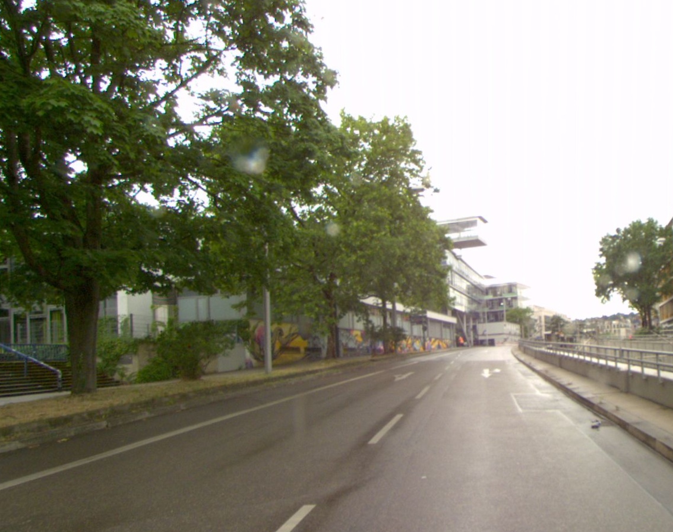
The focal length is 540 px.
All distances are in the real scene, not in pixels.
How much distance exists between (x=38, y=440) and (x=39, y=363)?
17133 mm

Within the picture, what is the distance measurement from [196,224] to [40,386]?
9.79m

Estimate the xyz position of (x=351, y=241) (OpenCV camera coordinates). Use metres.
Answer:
(0.96, -1.03, 26.12)

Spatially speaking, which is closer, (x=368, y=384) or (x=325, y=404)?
(x=325, y=404)

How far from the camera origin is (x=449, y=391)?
15536 millimetres

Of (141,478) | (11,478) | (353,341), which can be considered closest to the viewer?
(141,478)

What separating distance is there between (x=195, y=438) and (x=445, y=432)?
15.4 feet

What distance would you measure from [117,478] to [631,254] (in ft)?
258

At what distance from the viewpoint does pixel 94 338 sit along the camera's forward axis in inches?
608

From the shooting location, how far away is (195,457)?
8889 millimetres

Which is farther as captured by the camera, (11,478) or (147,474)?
(11,478)

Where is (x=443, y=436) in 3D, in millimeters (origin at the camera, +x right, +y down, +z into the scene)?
(1801, 2859, 8697)

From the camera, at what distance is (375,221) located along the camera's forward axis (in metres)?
26.8

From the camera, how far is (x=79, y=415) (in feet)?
43.0

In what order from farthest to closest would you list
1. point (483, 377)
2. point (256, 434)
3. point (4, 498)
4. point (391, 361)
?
point (391, 361) > point (483, 377) > point (256, 434) > point (4, 498)

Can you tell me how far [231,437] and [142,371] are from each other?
770 inches

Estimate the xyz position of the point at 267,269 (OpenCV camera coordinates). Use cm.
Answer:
(-211, 23, 2016)

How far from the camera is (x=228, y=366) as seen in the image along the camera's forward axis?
34208 millimetres

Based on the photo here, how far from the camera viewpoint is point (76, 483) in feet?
25.5

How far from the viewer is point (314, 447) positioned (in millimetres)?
8717

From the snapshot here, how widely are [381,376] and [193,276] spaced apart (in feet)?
29.7

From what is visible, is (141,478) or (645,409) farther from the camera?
(645,409)

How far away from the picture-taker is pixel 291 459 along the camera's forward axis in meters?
8.00
